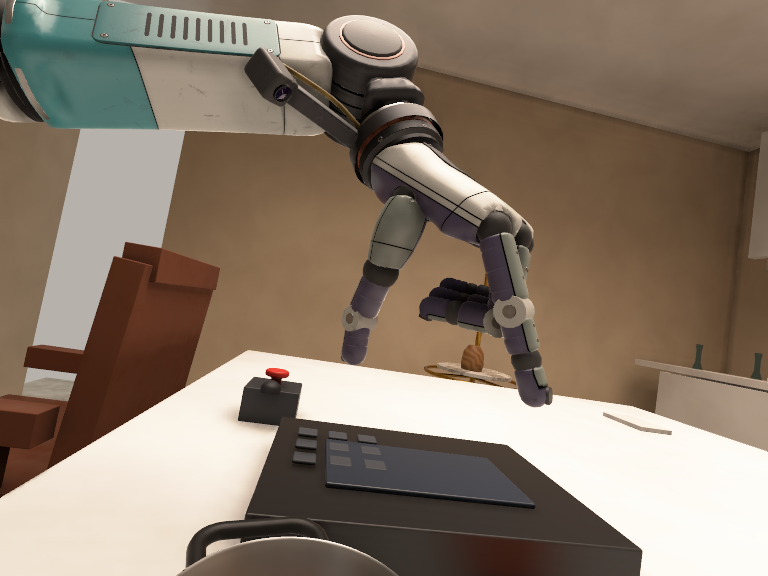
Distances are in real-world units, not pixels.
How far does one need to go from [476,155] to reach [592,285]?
128.5cm

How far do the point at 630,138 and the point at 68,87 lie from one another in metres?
3.63

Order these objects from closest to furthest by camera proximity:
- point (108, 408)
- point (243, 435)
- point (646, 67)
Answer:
point (243, 435), point (108, 408), point (646, 67)

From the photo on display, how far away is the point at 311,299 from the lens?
2.64 m

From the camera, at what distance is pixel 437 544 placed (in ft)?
0.96

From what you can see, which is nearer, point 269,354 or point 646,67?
point 269,354

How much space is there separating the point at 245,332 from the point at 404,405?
6.428ft

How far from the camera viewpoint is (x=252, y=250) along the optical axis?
259.4cm

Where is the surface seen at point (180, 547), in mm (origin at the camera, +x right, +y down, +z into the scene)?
(-144, 183, 280)

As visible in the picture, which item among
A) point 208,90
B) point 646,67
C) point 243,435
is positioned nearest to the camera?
point 208,90

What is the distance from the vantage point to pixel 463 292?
0.25 meters

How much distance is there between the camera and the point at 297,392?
0.59 m

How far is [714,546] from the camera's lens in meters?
0.42

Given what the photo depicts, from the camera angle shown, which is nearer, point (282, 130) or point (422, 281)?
point (282, 130)

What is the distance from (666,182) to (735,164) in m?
0.65

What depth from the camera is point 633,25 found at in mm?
2149

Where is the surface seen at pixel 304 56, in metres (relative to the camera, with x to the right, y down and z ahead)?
(-0.052, -0.152, 0.260)

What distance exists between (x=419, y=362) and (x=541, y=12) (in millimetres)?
2178

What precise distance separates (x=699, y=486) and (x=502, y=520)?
20.15 inches

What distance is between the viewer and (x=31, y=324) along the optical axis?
243.2cm

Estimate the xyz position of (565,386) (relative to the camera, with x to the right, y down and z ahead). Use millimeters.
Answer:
(1315, 713, 2876)

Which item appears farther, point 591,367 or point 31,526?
point 591,367

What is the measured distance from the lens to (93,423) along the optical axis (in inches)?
28.76
